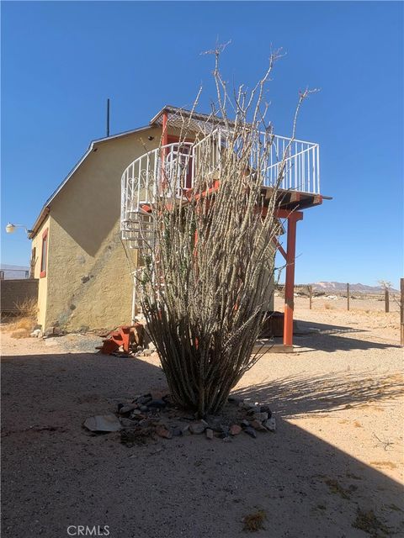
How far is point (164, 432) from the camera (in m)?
3.60
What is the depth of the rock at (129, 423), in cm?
381.6
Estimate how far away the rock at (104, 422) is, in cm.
372.5
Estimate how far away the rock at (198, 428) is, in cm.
373.6
